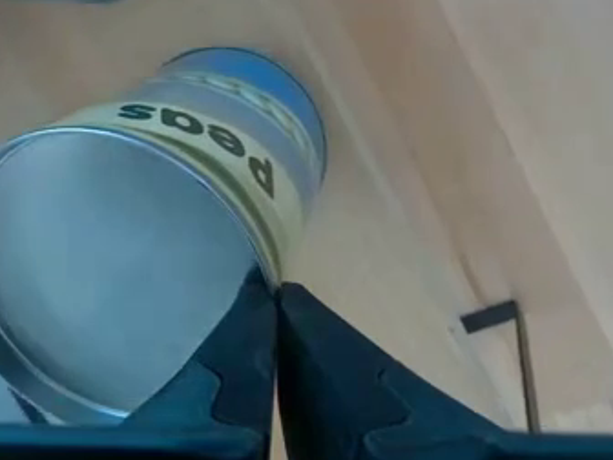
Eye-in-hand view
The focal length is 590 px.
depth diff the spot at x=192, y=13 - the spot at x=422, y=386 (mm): 130
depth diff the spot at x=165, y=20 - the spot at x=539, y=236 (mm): -142
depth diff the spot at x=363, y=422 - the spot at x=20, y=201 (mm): -54
